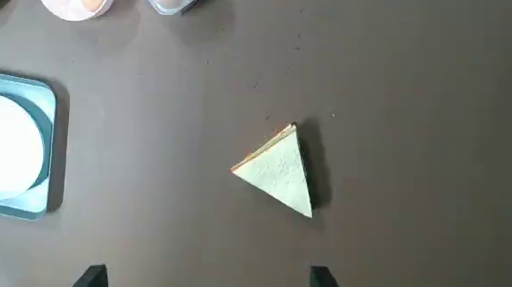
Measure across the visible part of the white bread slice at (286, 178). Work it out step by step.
Real size ≈ 12.8 cm
Endpoints: (262, 147), (312, 211)
Size in the image = √((312 − 262)² + (211 − 147)²) = 81 px
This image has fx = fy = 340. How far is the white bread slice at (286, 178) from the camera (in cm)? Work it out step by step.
Distance from the camera = focal length × real size / size in the image = 340 × 12.8 / 81 = 53.7 cm
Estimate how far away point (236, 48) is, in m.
0.541
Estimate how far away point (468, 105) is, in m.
0.526
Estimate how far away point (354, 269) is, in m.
0.595
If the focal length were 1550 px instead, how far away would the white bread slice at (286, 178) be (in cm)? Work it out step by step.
Distance from the camera = focal length × real size / size in the image = 1550 × 12.8 / 81 = 244.9 cm
